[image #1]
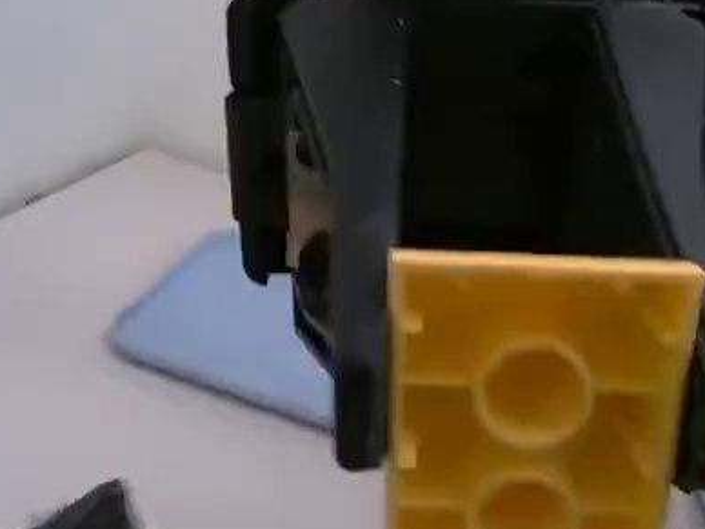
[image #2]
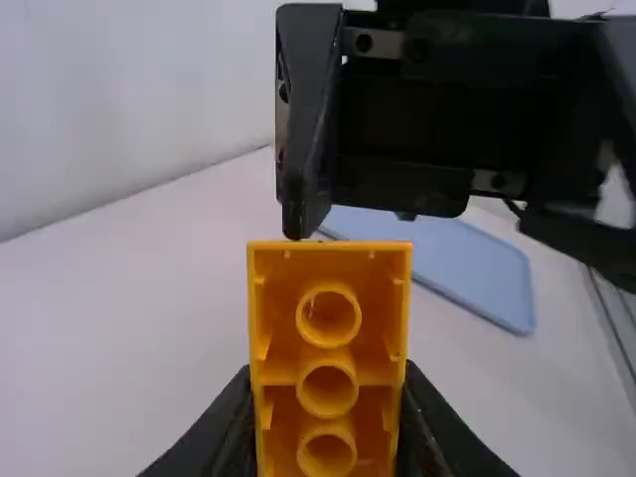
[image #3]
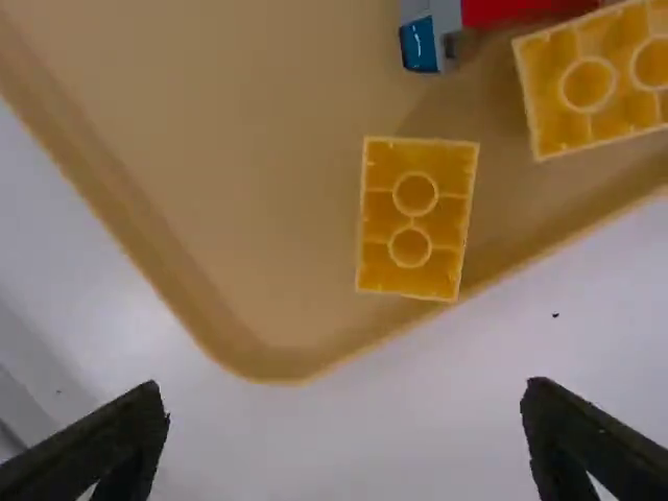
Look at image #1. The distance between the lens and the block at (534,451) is 6.8 cm.
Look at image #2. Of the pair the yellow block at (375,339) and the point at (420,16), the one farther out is the point at (420,16).
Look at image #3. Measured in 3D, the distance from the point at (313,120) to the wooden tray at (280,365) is 9.9 cm.
